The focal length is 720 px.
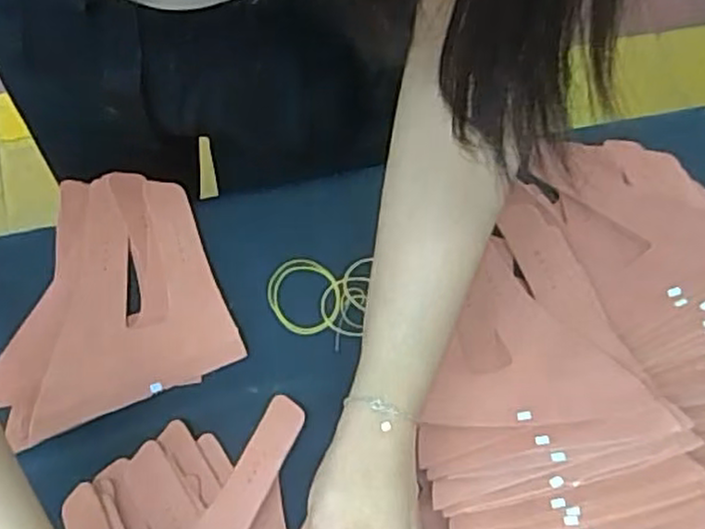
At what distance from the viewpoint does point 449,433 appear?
45.7 centimetres

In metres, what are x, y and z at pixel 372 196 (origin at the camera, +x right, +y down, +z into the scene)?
(0.013, -0.051, 0.554)

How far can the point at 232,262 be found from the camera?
53.6 centimetres

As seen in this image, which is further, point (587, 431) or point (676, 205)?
point (676, 205)

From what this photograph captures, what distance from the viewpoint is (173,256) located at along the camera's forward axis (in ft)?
1.716

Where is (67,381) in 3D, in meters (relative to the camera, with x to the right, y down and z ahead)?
(-0.198, 0.081, 0.480)

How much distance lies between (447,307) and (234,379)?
18.7cm

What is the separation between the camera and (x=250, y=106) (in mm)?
497

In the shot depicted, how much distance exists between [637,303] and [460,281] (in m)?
0.177

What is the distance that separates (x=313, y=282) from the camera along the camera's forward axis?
0.536 meters

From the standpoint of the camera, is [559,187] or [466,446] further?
[559,187]

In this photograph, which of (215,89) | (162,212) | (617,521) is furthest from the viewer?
(162,212)

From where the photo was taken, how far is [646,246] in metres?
0.531

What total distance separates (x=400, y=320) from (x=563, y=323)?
163 millimetres

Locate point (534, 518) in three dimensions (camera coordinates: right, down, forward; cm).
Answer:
(10.7, 15.3, 43.4)

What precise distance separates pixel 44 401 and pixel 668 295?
42.9 cm

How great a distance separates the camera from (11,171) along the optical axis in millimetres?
1351

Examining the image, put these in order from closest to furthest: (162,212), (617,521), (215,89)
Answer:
(617,521)
(215,89)
(162,212)

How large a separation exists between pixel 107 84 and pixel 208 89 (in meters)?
0.065

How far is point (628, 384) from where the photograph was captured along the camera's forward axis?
45.4 centimetres

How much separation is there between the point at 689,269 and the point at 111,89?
405 millimetres

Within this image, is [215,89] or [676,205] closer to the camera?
[215,89]

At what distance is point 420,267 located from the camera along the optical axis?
38.1 centimetres
